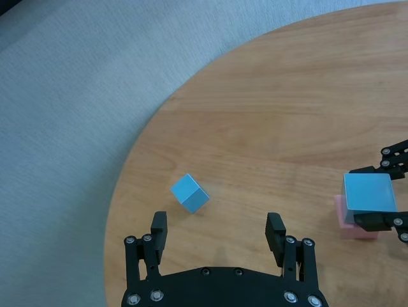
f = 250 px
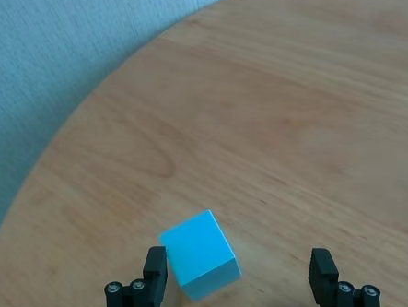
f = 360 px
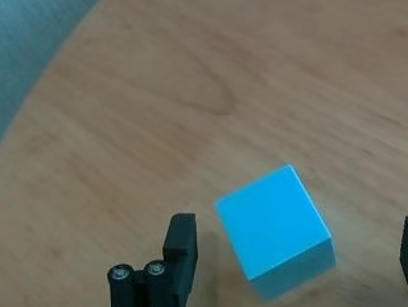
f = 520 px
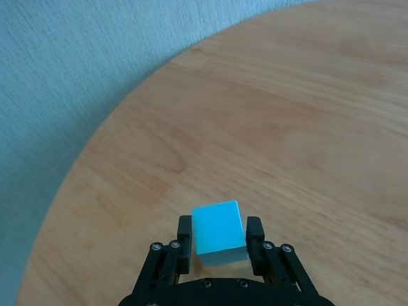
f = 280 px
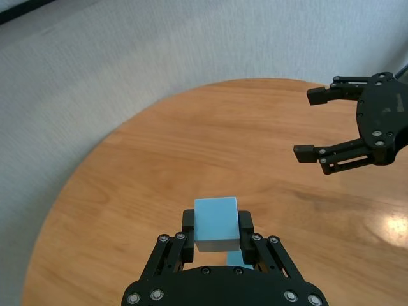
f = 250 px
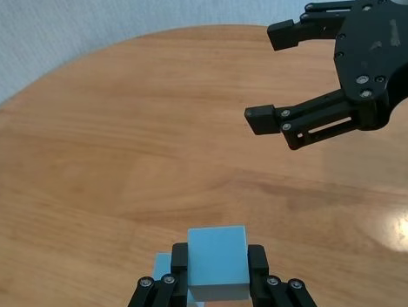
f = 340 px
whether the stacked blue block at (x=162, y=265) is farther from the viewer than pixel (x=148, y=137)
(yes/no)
no

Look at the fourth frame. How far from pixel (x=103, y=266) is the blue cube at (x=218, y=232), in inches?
roughly 3.8 in

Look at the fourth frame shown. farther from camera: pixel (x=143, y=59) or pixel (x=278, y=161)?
pixel (x=143, y=59)

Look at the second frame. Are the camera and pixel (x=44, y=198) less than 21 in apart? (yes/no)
yes

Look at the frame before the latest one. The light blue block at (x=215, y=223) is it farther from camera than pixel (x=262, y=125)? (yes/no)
no

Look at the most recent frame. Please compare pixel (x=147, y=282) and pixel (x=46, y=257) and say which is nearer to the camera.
pixel (x=147, y=282)

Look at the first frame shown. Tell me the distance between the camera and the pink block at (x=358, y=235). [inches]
roughly 8.5 in

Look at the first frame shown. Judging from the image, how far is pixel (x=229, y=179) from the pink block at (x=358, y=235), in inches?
roughly 5.9 in

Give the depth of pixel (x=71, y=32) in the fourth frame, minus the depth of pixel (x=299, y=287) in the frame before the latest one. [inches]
6.5 in

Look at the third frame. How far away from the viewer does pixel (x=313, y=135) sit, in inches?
roughly 8.5 in

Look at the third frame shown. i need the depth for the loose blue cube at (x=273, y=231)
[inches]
roughly 6.7 in

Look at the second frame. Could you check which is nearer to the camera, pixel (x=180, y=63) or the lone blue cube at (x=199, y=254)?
the lone blue cube at (x=199, y=254)

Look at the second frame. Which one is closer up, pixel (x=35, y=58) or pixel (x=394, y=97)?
pixel (x=394, y=97)

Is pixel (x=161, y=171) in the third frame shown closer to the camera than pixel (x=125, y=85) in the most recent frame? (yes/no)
yes

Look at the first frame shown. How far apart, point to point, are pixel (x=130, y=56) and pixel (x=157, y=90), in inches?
roughly 3.1 in

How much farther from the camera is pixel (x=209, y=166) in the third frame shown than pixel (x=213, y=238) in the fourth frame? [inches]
2.5 in

